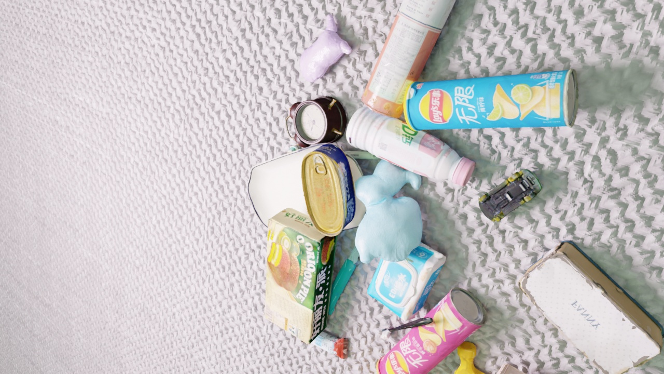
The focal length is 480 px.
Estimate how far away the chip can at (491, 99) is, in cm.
62.9
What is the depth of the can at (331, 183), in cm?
78.1
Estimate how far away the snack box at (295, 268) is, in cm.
88.1
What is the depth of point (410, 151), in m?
0.69
